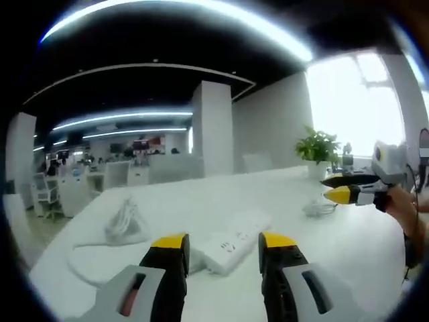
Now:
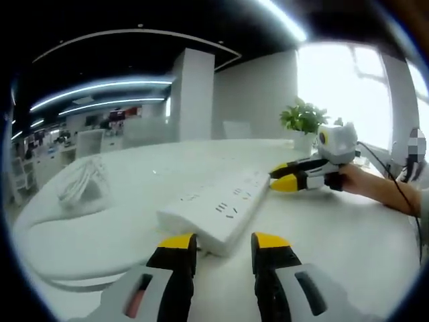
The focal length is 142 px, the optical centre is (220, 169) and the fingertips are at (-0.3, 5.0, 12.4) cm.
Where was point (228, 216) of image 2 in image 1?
[229, 251]
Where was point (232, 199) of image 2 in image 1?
[234, 238]
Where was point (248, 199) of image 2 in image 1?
[245, 240]
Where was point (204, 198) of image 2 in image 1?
[215, 236]
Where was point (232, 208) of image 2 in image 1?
[232, 246]
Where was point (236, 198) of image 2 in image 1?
[237, 239]
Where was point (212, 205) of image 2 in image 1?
[218, 243]
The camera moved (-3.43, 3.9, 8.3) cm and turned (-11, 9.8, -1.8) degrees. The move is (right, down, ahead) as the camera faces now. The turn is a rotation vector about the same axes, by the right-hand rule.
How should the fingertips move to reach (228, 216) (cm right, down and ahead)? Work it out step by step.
In image 1: (229, 251)
Lens distortion: large, but it mostly cancels out here
Without the rotation = (229, 251) rotated by (11, -9.8, 1.8) degrees = (203, 218)
Parallax in x = 203 − 228 = -25 px
Pixels from centre = 203 − 220 = -17 px
Depth = (focal length × move right − pixels from centre × move ahead) ÷ parallax = (142 × (-3.43) − (-17) × 8.3) ÷ (-25) = (-487.06 − (-141.1)) ÷ (-25) = -345.96 ÷ (-25) = 13.8 cm
Right of the camera ≈ 0.9 cm
Down from the camera ≈ 4.7 cm
Offset = (right, down, depth) − fingertips = (0.9, 4.7, 13.8) − (-0.3, 5.0, 12.4) = (1.2, -0.3, 1.4) cm
If I closed now, would that point be between the fingertips? maybe
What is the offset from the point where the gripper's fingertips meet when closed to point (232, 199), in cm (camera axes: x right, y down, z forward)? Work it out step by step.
In image 1: (234, 238)
Lens distortion: small
Without the rotation = (234, 238) rotated by (11, -9.8, 1.8) degrees = (208, 207)
Parallax in x = 208 − 232 = -24 px
Pixels from centre = 208 − 220 = -12 px
Depth = (focal length × move right − pixels from centre × move ahead) ÷ parallax = (142 × (-3.43) − (-12) × 8.3) ÷ (-24) = (-487.06 − (-99.6)) ÷ (-24) = -387.46 ÷ (-24) = 16.1 cm
Right of the camera = (x − centre x) × depth ÷ focal length = (232 − 220) × 16.1 ÷ 142 = 1.4 cm
Down from the camera = (y − centre y) × depth ÷ focal length = (199 − 169) × 16.1 ÷ 142 = 3.4 cm
Offset = (right, down, depth) − fingertips = (1.4, 3.4, 16.1) − (-0.3, 5.0, 12.4) = (1.7, -1.6, 3.7) cm
If I closed now, would that point be between the fingertips? no
